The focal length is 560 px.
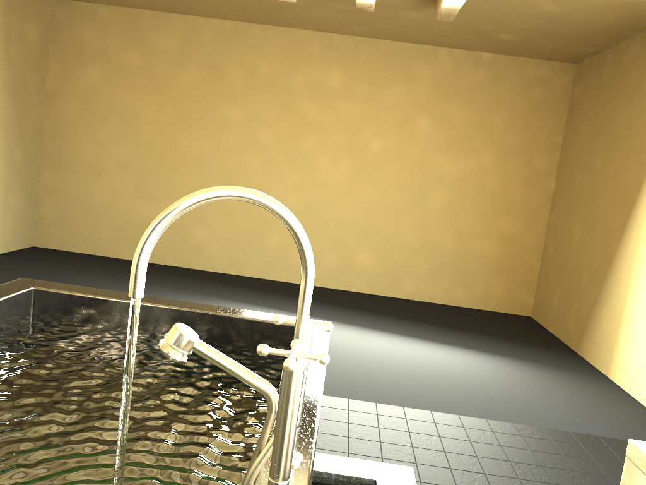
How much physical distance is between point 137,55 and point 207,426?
546 centimetres

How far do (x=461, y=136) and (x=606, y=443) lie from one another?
3.54m

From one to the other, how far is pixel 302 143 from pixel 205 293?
191 centimetres

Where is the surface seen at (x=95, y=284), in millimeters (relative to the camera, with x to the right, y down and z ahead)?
(-1998, 443, 4915)

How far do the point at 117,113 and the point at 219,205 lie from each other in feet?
4.77

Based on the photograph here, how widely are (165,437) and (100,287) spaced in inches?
157

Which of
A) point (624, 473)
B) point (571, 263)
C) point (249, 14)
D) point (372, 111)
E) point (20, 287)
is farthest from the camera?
point (372, 111)

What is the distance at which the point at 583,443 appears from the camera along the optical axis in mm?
2977

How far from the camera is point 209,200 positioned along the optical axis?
0.76 meters

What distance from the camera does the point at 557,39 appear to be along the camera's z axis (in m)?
4.93

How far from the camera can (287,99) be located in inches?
232

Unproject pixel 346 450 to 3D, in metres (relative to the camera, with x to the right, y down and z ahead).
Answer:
(0.11, 0.99, 2.56)

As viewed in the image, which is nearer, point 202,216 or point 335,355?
point 335,355

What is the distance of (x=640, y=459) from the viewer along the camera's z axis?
202 cm

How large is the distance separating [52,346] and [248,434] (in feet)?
2.38

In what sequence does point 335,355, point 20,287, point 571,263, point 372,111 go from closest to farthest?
point 20,287 < point 335,355 < point 571,263 < point 372,111

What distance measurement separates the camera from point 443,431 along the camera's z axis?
2.89 metres

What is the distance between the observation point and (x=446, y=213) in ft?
19.5

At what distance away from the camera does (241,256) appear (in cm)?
608

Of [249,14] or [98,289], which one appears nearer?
[98,289]

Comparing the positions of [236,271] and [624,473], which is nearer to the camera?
[624,473]

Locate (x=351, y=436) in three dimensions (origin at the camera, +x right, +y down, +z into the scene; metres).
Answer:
(0.14, 0.98, 2.70)

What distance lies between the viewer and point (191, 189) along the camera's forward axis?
19.8ft
